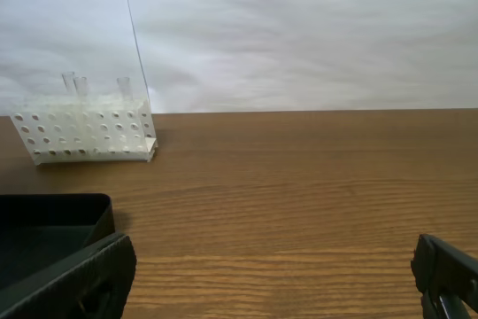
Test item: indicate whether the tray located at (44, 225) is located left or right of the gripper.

The tray located at (44, 225)? left.

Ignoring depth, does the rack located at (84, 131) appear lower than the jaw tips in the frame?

No.

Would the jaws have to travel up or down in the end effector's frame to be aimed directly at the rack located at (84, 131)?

Move the gripper down.

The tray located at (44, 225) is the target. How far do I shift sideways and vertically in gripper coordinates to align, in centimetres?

Move the gripper 27.1 centimetres left and 15.1 centimetres down.

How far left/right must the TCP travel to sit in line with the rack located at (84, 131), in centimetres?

29.1 centimetres left, approximately.

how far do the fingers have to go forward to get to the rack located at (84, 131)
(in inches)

Roughly 12.9 inches.

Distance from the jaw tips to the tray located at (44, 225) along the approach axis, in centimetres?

That'd be 18.3 centimetres.

